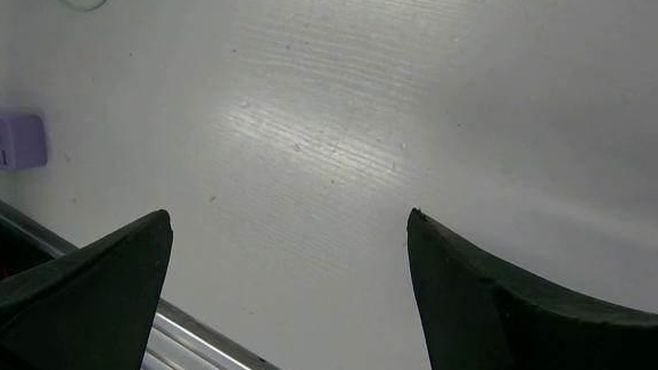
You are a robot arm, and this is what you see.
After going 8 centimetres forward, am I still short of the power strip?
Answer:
Yes
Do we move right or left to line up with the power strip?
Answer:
left
